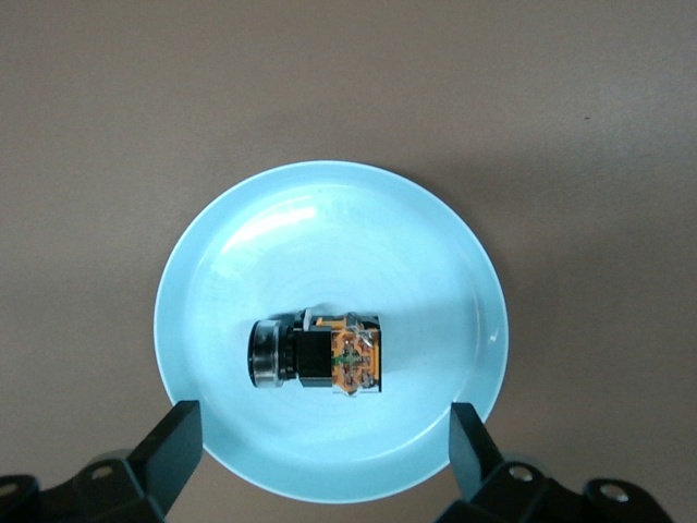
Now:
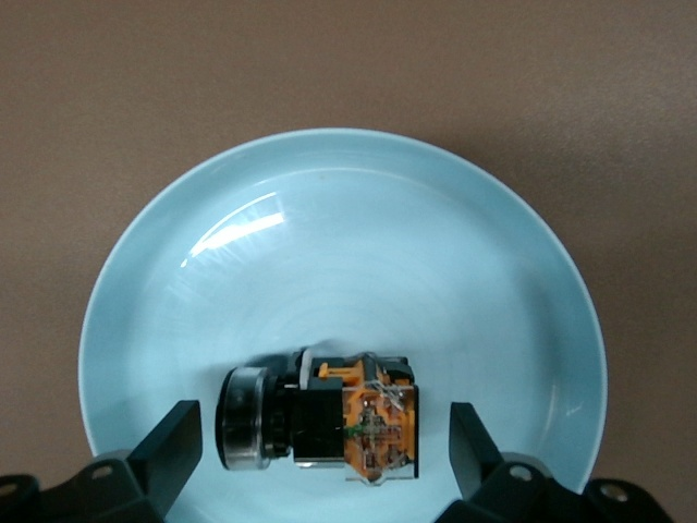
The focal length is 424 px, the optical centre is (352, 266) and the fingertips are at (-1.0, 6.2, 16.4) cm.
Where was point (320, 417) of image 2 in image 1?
[317, 352]
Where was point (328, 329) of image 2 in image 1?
[323, 295]
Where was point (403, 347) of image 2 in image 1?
[375, 308]
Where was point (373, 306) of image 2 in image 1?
[354, 280]
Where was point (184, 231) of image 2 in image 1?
[225, 227]
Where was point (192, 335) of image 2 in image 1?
[228, 299]
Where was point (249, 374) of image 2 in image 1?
[269, 324]
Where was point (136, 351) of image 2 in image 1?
[190, 310]
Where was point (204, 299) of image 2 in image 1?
[237, 274]
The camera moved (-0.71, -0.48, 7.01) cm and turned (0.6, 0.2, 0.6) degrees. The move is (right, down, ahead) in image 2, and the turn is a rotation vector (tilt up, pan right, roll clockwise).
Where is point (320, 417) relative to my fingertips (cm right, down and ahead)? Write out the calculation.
Match in image 1: (317, 352)
Lens distortion: small
Corrected for the turn = (317, 352) rotated by (-0.6, -0.2, -0.6) degrees = (316, 357)
Disparity in y = 357 - 417 = -60 px
Pixels from centre = 357 - 266 = 91 px
Depth = (focal length · move down - pixels from centre · move ahead) / disparity = (424 · (-0.48) - 91 · 7.01) / (-60) = (-203.52 - 637.91) / (-60) = -841.43 / (-60) = 14.0 cm
Right of the camera = (x - centre x) · depth / focal length = (320 - 352) · 14.0 / 424 = -1.1 cm
Down from the camera = (y - centre y) · depth / focal length = (417 - 266) · 14.0 / 424 = 5.0 cm
From the fingertips = (right, down, depth) - fingertips = (-1.1, 5.0, 14.0) - (-1.0, 6.2, 16.4) = (-0.1, -1.2, -2.4) cm
Is that point where the fingertips would close? maybe
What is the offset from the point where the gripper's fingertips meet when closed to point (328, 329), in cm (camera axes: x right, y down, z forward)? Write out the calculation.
Match in image 1: (323, 295)
Lens distortion: small
Corrected for the turn = (323, 295) rotated by (-0.6, -0.2, -0.6) degrees = (322, 300)
Disparity in y = 300 - 329 = -29 px
Pixels from centre = 300 - 266 = 34 px
Depth = (focal length · move down - pixels from centre · move ahead) / disparity = (424 · (-0.48) - 34 · 7.01) / (-29) = (-203.52 - 238.34) / (-29) = -441.86 / (-29) = 15.2 cm
Right of the camera = (x - centre x) · depth / focal length = (328 - 352) · 15.2 / 424 = -0.9 cm
Down from the camera = (y - centre y) · depth / focal length = (329 - 266) · 15.2 / 424 = 2.3 cm
From the fingertips = (right, down, depth) - fingertips = (-0.9, 2.3, 15.2) - (-1.0, 6.2, 16.4) = (0.1, -3.9, -1.2) cm
Is that point where the fingertips would close? no
